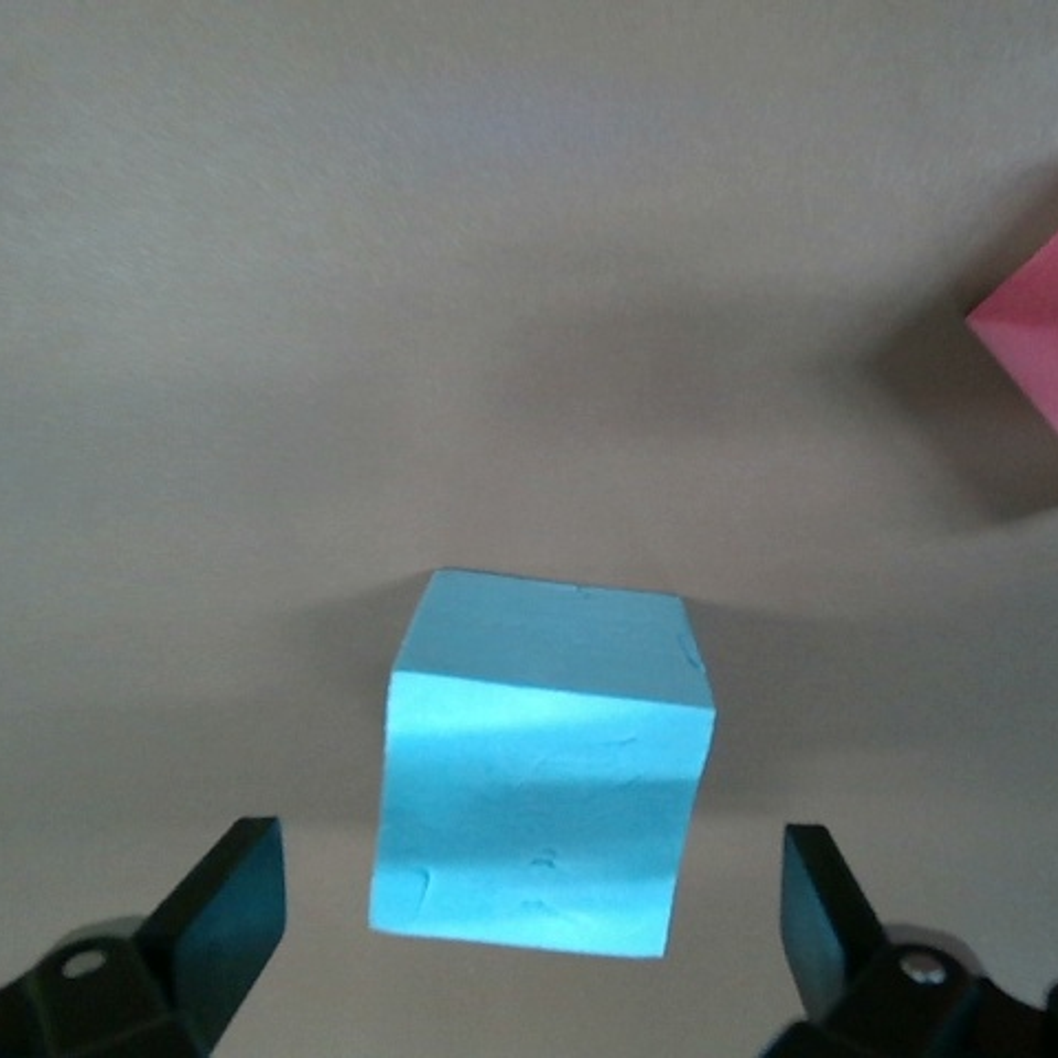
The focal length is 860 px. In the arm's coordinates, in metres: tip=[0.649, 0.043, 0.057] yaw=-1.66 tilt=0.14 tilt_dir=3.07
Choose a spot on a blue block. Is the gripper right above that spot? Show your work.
Blue block: pixel (549, 710)
Going straight down, the gripper lands at: (540, 831)
Gap right in the image: about 0.003 m
Gap up in the image: about 0.026 m
Image right, in the arm's axes = (cos(yaw), sin(yaw)) = (cos(-1.66), sin(-1.66)) = (-0.089, -0.996)
Image up, in the arm's axes = (-sin(yaw), cos(yaw)) = (0.996, -0.089)
Move = gap right * image right + gap up * image up = 0.003 * (-0.089, -0.996) + 0.026 * (0.996, -0.089) = (0.026, -0.005) m
New position = tip + move = (0.649, 0.043) + (0.026, -0.005) = (0.675, 0.038) m
Distance to move = sqrt(0.026^2 + (-0.005)^2) = 0.026 m
Lined up (within 0.02 m)? 0.026 >= 0.02, so no
